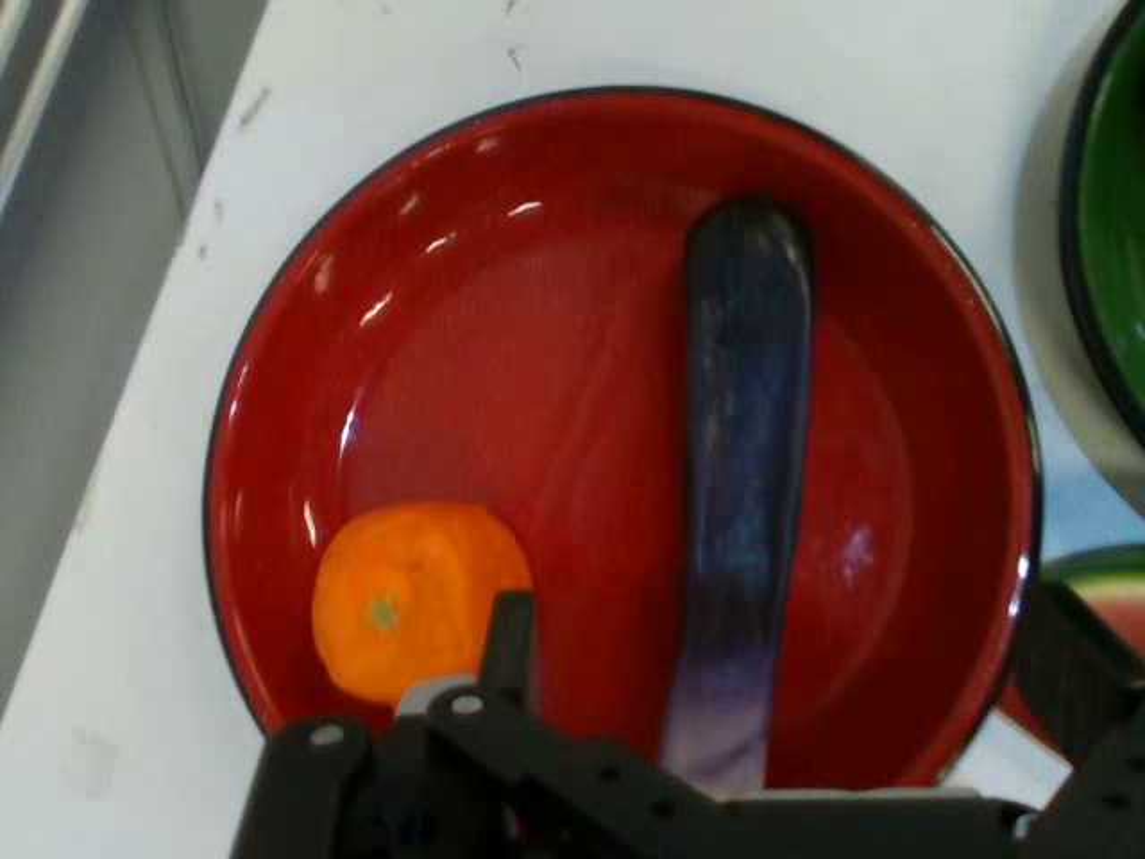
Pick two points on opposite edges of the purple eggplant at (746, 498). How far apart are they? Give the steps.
Real size ≈ 3.1 cm
Endpoints: (688, 495), (800, 501)
Size in pixels = √((800 - 688)² + (501 - 495)²) = 112 px
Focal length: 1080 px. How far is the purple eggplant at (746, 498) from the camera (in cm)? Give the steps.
Depth = focal length × real size / size in pixels = 1080 × 3.1 / 112 = 29.9 cm
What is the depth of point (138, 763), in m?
0.363
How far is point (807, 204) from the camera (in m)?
0.328
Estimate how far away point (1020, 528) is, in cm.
28.9
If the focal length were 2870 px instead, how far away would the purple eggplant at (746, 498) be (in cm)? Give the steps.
Depth = focal length × real size / size in pixels = 2870 × 3.1 / 112 = 79.4 cm
